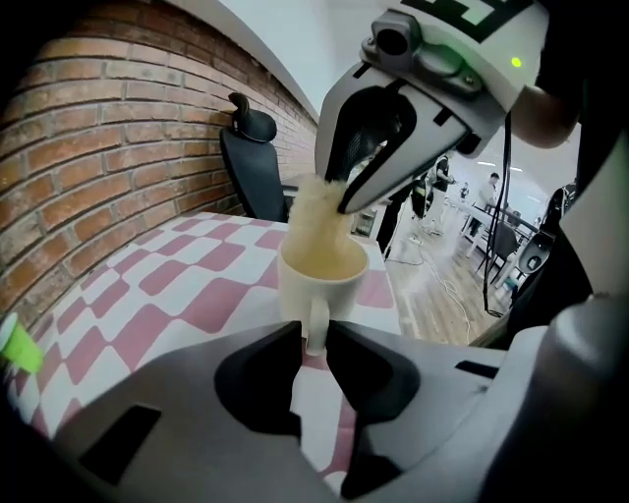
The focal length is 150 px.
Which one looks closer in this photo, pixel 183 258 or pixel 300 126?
pixel 183 258

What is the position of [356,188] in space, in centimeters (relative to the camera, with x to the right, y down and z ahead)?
(2.9, -4.2, 9.7)

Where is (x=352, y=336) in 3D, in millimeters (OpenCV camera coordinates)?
(25, 56, 86)

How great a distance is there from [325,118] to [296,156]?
151.5 cm

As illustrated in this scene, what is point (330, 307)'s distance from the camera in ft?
0.410

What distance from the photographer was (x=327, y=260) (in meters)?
0.141

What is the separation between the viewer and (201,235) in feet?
1.020

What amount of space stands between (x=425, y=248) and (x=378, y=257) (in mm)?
2555

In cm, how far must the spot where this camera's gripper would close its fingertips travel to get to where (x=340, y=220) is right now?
7.7

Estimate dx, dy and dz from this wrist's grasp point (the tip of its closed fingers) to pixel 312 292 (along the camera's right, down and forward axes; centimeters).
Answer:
(-0.9, -1.8, 1.0)

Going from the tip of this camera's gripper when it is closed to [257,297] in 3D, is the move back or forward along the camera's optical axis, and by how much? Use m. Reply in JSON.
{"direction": "forward", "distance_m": 0.081}

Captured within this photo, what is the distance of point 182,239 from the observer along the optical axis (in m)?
0.288

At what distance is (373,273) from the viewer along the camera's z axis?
0.842 feet

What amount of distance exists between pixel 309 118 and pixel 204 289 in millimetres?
1984

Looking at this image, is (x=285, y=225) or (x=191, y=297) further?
(x=285, y=225)

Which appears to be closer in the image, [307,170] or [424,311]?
[424,311]

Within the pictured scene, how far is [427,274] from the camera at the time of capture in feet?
5.154

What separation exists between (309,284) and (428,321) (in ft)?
4.746

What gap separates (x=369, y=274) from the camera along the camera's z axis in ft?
0.833

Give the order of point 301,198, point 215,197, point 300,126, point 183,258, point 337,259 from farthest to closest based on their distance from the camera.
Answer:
1. point 300,126
2. point 215,197
3. point 183,258
4. point 337,259
5. point 301,198

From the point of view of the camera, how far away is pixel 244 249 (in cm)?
28.3

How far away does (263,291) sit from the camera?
201 mm

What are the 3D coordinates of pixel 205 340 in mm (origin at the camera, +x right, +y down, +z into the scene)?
(-119, 101, 128)

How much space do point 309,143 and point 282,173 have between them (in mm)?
893

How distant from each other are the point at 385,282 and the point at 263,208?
512mm

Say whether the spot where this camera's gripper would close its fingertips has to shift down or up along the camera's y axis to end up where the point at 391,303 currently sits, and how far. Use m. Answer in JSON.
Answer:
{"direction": "down", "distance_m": 0.027}

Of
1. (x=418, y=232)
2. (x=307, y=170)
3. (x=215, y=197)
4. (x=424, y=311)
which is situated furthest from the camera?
(x=418, y=232)
